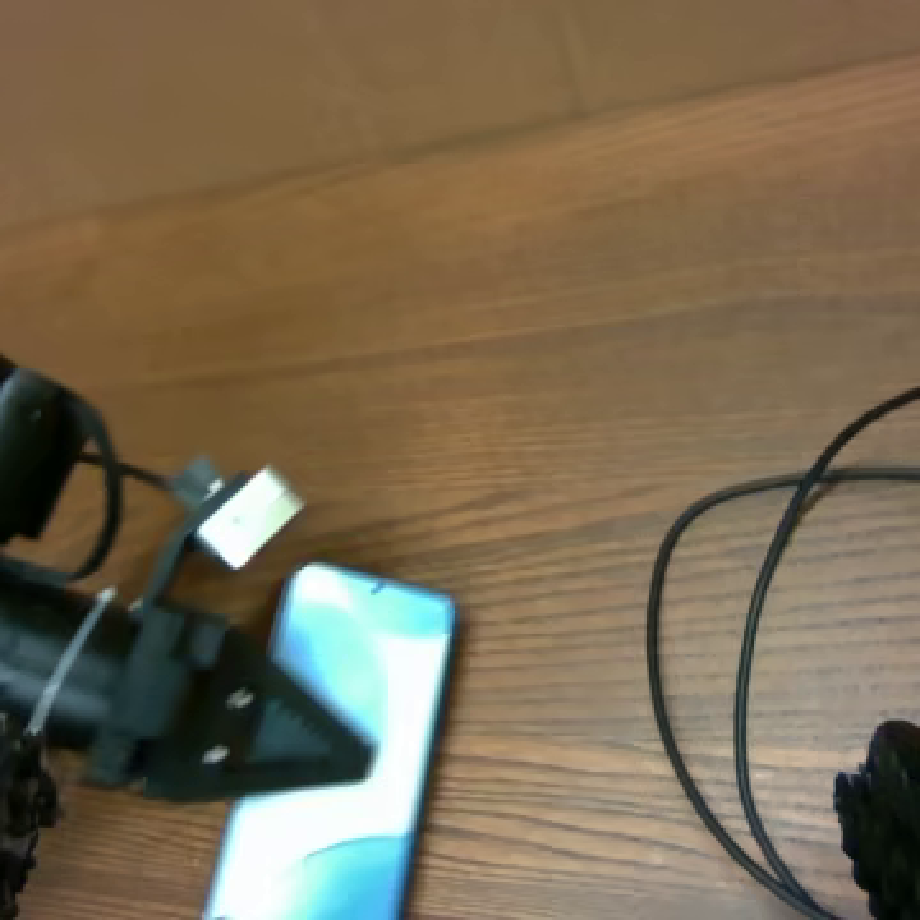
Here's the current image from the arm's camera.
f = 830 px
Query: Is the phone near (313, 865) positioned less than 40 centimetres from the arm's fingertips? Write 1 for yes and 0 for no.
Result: 1
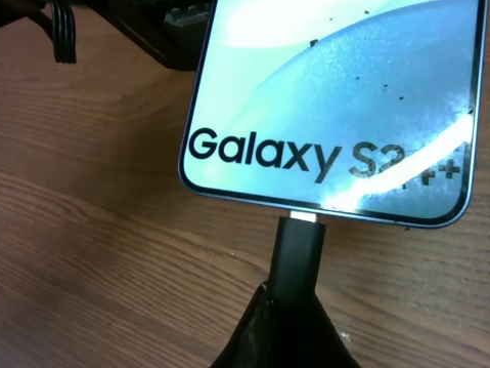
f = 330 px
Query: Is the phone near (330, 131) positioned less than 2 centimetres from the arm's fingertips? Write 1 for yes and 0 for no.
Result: 0
